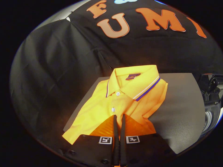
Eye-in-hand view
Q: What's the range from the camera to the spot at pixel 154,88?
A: 17.2 cm.
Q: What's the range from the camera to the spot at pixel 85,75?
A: 80.7 cm.
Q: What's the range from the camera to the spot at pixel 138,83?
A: 17.6 cm.
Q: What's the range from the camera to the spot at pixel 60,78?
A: 61.5 cm.
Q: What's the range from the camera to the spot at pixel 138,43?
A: 56.7 cm.
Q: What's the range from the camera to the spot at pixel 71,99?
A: 72.1 cm.
